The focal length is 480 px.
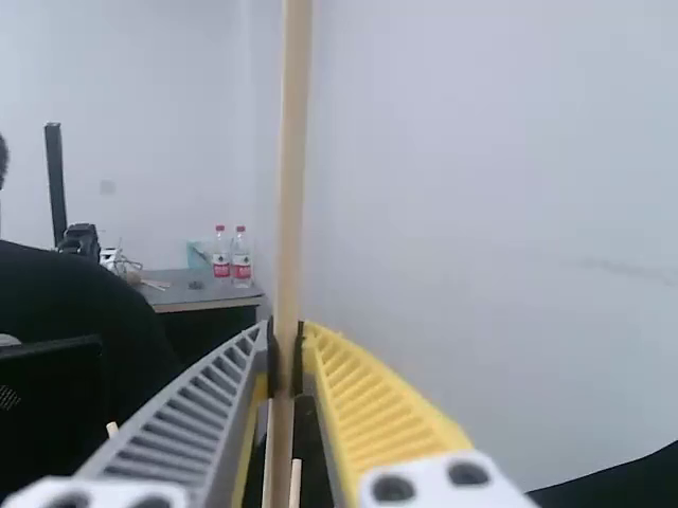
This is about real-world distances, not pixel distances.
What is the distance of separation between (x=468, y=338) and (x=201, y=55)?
146.0cm

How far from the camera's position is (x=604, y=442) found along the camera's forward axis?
658 millimetres

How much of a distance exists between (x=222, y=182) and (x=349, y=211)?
79.6cm

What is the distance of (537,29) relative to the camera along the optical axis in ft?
2.374

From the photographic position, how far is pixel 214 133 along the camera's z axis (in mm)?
1825

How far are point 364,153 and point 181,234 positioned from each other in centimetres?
94.8

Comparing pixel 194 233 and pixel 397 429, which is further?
pixel 194 233

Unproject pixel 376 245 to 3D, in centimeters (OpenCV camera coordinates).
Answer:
(11.4, -0.7, 110.5)

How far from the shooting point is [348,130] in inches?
46.92

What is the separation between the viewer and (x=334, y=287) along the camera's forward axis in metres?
1.289

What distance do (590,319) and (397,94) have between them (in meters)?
0.590

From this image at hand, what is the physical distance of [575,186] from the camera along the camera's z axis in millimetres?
677

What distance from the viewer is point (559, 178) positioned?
2.290ft

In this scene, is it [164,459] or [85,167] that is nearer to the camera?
[164,459]

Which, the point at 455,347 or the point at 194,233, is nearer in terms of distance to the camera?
the point at 455,347

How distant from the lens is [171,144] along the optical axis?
5.889 ft

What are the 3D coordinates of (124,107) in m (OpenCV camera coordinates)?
(-0.732, -0.508, 1.747)
